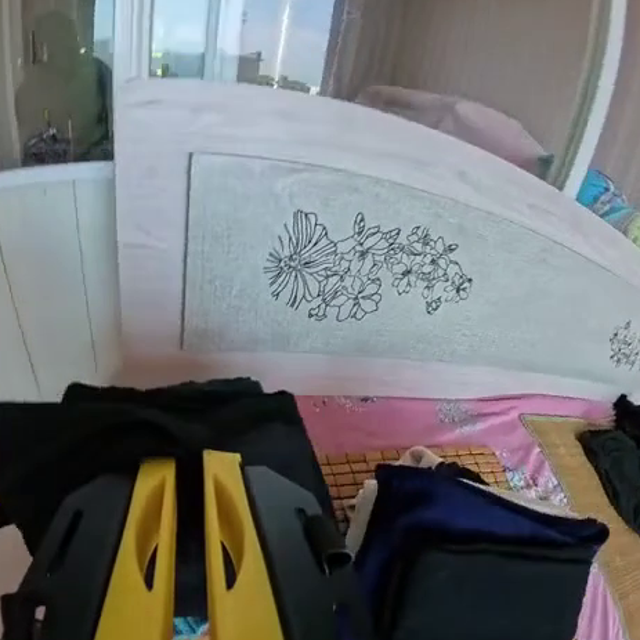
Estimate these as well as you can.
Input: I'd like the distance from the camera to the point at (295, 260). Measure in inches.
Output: 26.1 inches
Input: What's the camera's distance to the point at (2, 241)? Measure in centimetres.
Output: 60.3 centimetres
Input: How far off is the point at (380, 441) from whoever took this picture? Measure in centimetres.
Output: 77.8 centimetres
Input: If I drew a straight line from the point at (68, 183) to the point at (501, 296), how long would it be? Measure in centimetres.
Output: 87.1 centimetres
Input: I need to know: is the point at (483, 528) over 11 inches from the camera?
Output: Yes
